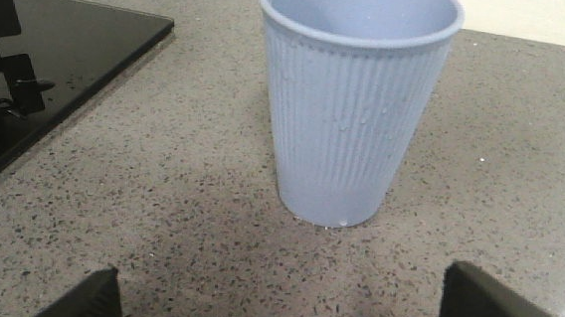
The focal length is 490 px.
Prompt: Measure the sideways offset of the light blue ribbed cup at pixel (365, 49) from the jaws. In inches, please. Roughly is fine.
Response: 1 inch to the right.

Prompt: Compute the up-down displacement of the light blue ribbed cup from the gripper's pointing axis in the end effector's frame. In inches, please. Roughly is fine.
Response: 2 inches up.

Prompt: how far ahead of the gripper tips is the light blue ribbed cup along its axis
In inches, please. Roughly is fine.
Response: 3 inches.

